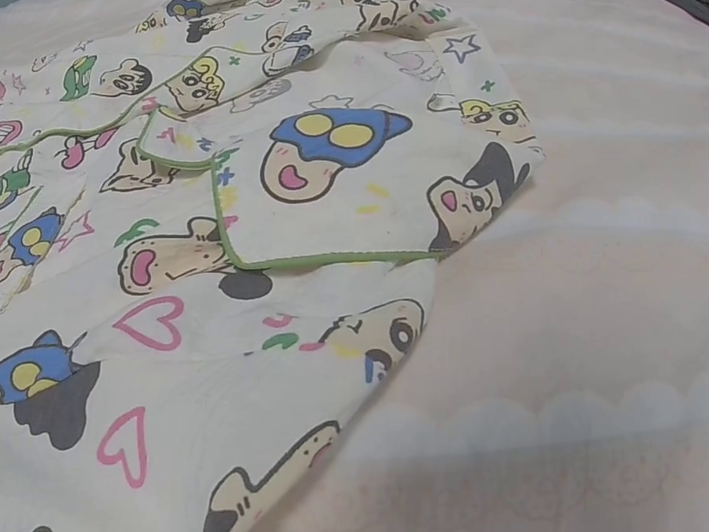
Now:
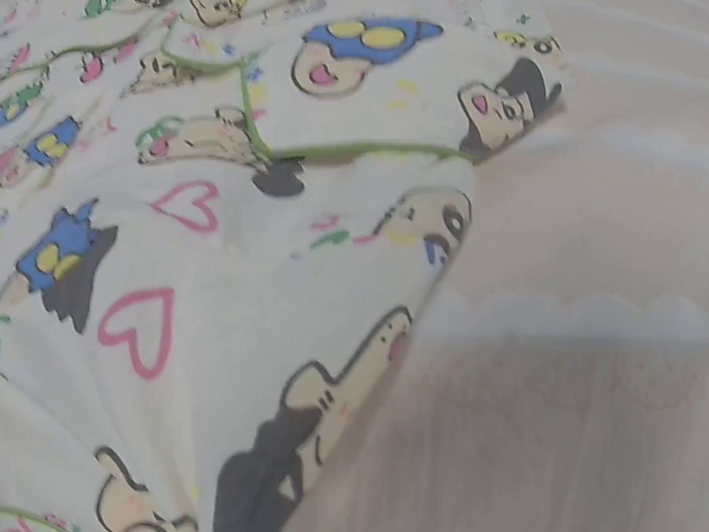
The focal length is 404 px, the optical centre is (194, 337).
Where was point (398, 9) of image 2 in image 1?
[364, 93]
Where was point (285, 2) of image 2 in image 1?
[254, 87]
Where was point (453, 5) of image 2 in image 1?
[418, 78]
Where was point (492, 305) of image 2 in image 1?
[465, 421]
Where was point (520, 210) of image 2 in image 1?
[493, 313]
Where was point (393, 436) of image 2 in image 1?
out of view
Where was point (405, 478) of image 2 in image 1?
out of view
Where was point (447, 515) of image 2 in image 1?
out of view
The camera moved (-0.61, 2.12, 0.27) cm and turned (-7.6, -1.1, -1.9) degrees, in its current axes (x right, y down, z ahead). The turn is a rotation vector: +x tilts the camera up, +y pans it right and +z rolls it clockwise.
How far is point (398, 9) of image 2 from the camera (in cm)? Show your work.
Same point in image 1: (364, 93)
Lens distortion: too large to triangulate
Depth by eye ≈ 16.0 cm
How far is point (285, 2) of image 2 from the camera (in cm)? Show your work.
Same point in image 1: (254, 87)
Lens distortion: too large to triangulate
Depth by eye ≈ 19.6 cm
